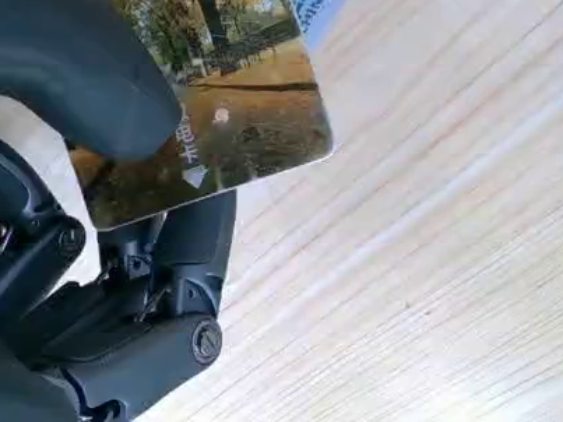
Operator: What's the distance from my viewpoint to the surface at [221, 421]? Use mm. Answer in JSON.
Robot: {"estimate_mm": 233}
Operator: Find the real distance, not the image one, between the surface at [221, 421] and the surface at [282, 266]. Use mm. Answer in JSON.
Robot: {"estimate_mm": 80}
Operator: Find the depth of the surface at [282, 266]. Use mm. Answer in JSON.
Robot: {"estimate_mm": 191}
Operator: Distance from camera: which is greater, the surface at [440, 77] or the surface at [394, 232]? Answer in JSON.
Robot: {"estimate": "surface at [394, 232]"}
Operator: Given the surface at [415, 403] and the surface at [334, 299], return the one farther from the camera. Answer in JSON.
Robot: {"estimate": "surface at [415, 403]"}
